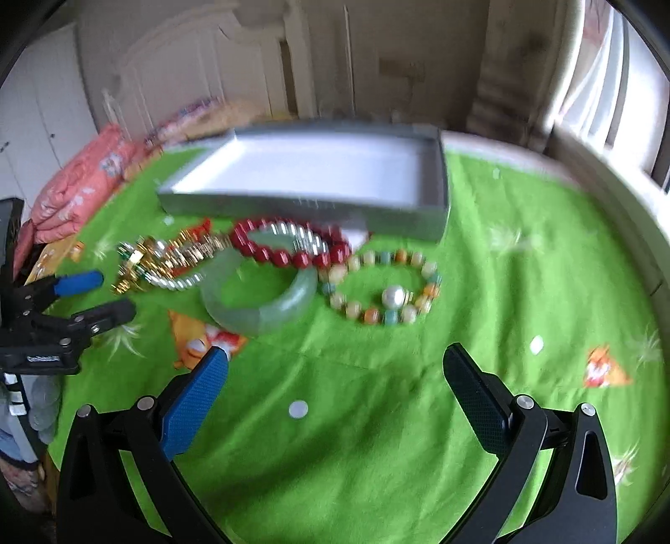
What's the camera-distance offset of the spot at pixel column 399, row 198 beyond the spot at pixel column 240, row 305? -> 6.0cm.
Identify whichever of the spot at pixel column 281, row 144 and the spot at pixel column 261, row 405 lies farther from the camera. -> The spot at pixel column 281, row 144.
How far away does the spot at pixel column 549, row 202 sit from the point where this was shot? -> 22.2cm.
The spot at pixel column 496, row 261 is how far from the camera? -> 17.1cm.
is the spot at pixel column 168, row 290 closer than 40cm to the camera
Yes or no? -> Yes.
